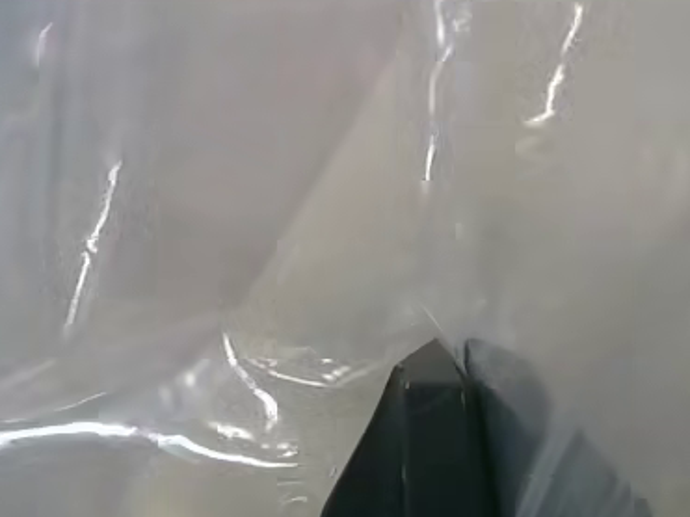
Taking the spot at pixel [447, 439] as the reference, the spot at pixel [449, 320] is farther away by 3.7 centimeters.
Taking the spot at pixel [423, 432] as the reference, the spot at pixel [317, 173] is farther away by 6.8 centimeters.
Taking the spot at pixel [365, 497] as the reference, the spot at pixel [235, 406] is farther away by 5.8 centimeters.
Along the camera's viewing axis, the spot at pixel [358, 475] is 7.0 centimeters out.
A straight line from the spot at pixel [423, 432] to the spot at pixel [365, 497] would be 0.9 centimeters long.
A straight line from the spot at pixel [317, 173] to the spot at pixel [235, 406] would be 4.6 centimeters long.
